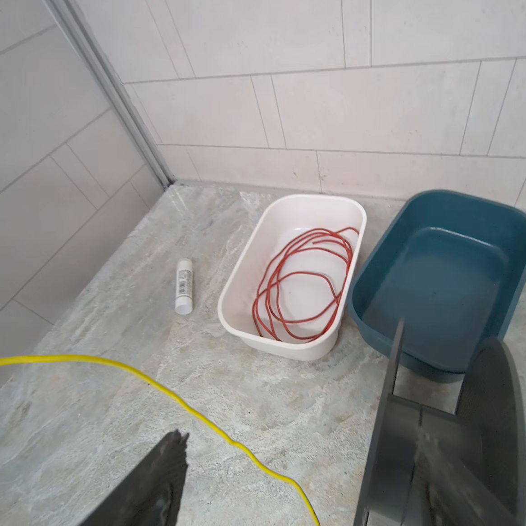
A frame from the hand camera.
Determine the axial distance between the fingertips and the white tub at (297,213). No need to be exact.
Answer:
About 44 centimeters.
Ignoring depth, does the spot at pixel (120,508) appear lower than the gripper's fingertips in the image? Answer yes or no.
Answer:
Yes.
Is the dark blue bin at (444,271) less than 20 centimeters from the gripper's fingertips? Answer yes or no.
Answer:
No.
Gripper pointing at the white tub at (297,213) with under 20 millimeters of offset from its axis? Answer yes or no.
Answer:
No.
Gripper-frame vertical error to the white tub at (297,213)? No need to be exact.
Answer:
Down: 6 centimeters.
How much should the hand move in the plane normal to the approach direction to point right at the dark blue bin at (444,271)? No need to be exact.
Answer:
Right: 21 centimeters / down: 10 centimeters.
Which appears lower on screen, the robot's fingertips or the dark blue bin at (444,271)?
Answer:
The robot's fingertips.
